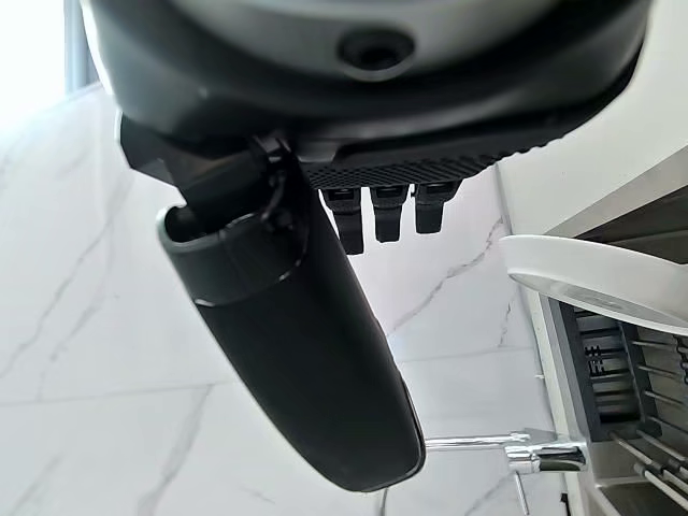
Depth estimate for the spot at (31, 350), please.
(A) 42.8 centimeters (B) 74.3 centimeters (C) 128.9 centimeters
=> B
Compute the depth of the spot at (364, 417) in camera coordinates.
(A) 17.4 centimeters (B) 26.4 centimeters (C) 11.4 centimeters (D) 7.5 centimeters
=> D
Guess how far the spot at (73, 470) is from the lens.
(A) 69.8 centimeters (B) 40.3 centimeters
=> A
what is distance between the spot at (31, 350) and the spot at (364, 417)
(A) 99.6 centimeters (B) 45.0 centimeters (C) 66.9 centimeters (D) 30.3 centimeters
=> A
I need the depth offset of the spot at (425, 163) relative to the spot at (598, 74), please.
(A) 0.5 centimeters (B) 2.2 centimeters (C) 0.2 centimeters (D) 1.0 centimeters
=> B
